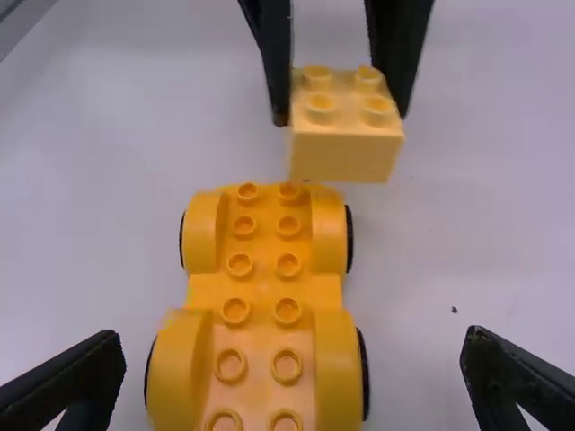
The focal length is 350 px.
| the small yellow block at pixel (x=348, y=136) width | 31 mm. |
